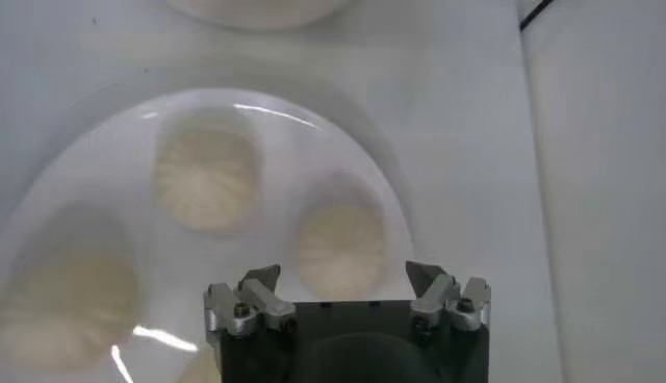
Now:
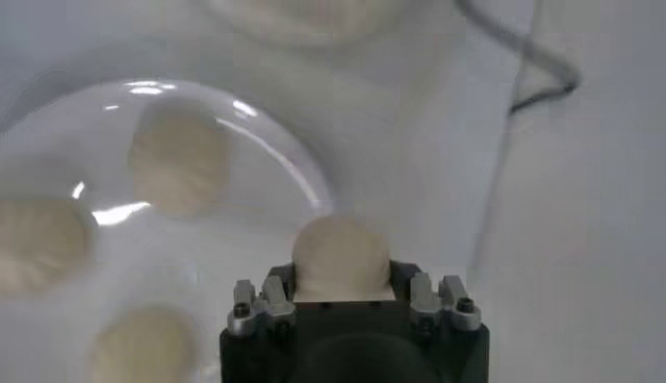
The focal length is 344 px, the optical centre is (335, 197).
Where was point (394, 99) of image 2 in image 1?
[401, 50]
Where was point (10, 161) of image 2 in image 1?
[43, 219]
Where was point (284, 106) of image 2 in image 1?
[295, 89]
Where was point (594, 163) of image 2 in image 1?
[629, 51]
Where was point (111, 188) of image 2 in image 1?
[149, 221]
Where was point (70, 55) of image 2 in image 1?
[73, 103]
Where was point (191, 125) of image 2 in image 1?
[210, 131]
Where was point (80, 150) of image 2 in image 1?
[107, 189]
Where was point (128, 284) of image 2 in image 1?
[194, 318]
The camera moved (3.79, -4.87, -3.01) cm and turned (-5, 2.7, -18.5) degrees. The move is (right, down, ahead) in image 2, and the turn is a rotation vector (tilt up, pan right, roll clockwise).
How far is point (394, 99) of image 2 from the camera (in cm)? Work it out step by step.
Match in image 1: (401, 50)
Lens distortion: small
Without the rotation = (401, 50) rotated by (5, -2.7, 18.5) degrees = (436, 43)
Shift in y = 43 - 99 = -56 px
Pixels from centre = 43 - 197 = -154 px
Depth = (focal length × move down - pixels from centre × move ahead) / shift = (344 × (-4.87) - (-154) × (-3.01)) / (-56) = (-1675.28 - 463.54) / (-56) = -2138.82 / (-56) = 38.2 cm
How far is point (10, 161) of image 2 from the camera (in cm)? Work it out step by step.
Match in image 1: (43, 219)
Lens distortion: small
Without the rotation = (43, 219) rotated by (5, -2.7, 18.5) degrees = (24, 88)
Shift in y = 88 - 161 = -73 px
Pixels from centre = 88 - 197 = -109 px
Depth = (focal length × move down - pixels from centre × move ahead) / shift = (344 × (-4.87) - (-109) × (-3.01)) / (-73) = (-1675.28 - 328.09) / (-73) = -2003.37 / (-73) = 27.4 cm
